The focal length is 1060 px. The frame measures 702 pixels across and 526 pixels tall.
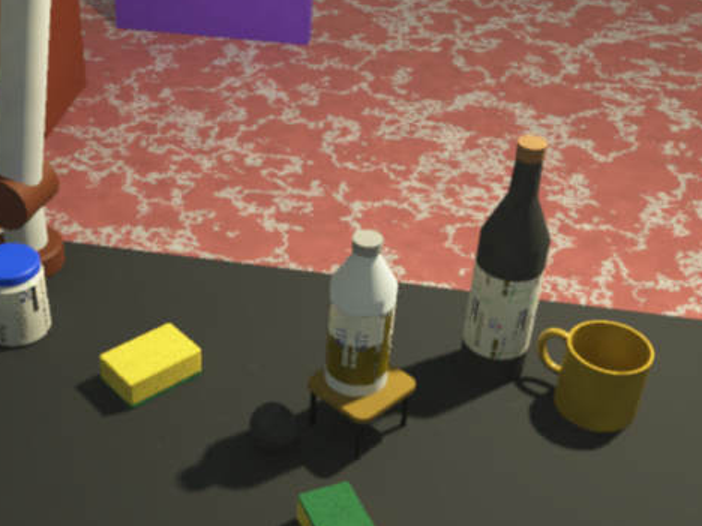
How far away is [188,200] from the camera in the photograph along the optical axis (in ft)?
9.09

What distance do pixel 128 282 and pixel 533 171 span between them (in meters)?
0.56

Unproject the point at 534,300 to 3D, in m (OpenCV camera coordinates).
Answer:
(0.203, 0.042, 1.197)

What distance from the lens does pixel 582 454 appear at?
3.833 ft

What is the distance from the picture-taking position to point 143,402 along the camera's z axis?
1.18 metres

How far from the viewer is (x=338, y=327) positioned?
1.08 m

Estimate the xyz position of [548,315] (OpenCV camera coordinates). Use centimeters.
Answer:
(24.9, 6.7, 136.8)

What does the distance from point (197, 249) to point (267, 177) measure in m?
0.39

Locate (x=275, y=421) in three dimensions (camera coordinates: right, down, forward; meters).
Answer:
(-0.080, 0.168, 1.110)

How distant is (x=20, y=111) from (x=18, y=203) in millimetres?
123

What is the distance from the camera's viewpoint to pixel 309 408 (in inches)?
45.76

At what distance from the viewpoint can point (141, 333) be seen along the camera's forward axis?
4.215 feet

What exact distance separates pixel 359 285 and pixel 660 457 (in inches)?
15.61

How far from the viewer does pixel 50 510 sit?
104.6 centimetres

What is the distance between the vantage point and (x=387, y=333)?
1092 mm

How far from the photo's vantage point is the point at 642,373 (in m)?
1.16
